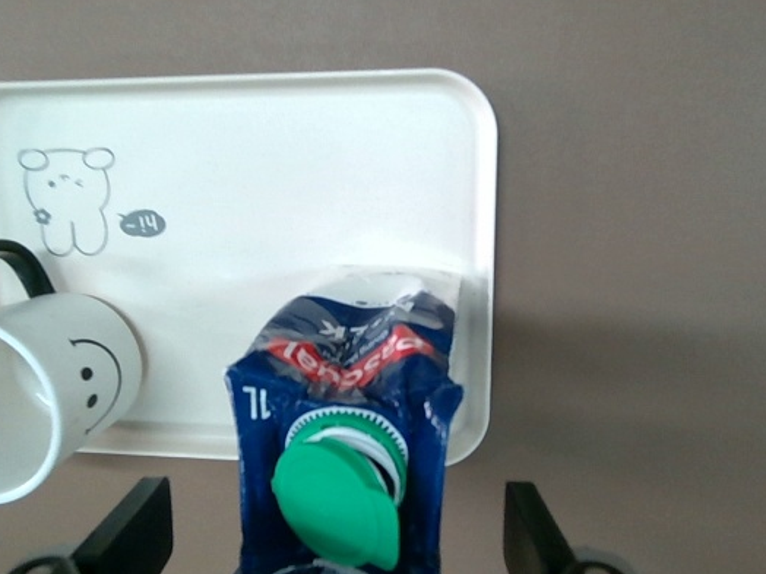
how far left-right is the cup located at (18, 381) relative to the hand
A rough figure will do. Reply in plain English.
Around 20cm to the left.
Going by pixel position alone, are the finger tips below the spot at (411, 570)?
No.
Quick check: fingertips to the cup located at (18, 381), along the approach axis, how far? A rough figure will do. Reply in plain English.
17cm in the pointing direction.
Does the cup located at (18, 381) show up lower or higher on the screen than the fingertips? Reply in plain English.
The cup located at (18, 381) is higher in the photo.
